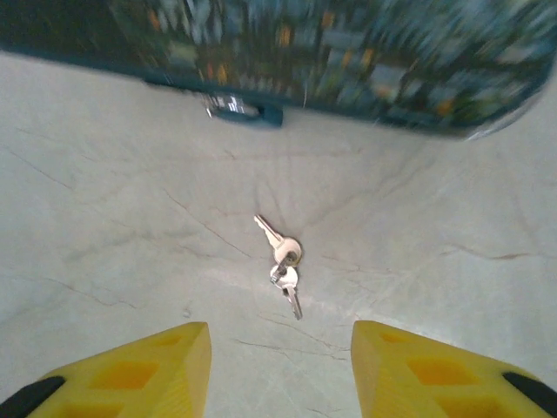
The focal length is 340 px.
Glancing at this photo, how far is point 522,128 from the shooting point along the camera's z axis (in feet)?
0.414

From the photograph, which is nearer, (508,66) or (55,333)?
(508,66)

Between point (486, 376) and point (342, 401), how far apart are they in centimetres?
12.7

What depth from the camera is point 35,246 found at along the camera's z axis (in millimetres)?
229

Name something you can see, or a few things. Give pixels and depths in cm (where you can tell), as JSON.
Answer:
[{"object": "key", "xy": [284, 252], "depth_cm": 16.8}, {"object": "dark blue swirl-printed tin", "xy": [349, 61], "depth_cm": 7.3}, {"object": "small silvery padlock", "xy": [231, 106]}]

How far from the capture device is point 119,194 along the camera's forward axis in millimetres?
197

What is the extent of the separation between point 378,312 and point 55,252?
0.205 m

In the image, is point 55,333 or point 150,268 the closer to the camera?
point 150,268

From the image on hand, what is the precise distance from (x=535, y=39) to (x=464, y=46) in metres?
0.011

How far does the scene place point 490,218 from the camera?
0.443 ft

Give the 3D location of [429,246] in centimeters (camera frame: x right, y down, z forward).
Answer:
(6.6, 1.5, 14.5)

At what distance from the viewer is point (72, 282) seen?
22.3 centimetres

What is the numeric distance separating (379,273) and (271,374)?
82 millimetres

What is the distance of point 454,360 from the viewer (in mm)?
69

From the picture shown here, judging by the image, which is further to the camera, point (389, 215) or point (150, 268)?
point (150, 268)

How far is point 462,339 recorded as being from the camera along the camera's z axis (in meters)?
0.147

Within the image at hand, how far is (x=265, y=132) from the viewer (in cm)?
16.0

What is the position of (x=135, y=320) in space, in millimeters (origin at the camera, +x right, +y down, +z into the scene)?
(-86, 68, 210)
